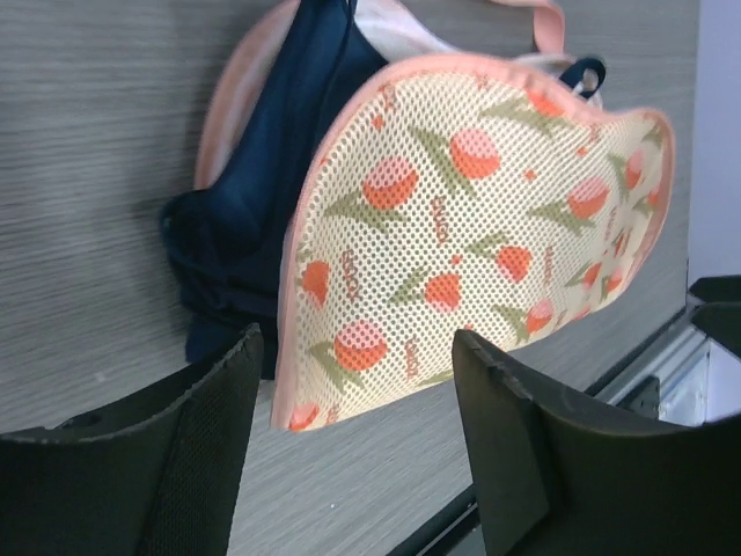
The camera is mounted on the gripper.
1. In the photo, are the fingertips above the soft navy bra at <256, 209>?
No
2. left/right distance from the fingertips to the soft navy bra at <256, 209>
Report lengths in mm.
Left by 36 mm
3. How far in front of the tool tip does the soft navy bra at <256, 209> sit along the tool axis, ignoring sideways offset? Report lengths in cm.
3.9 cm
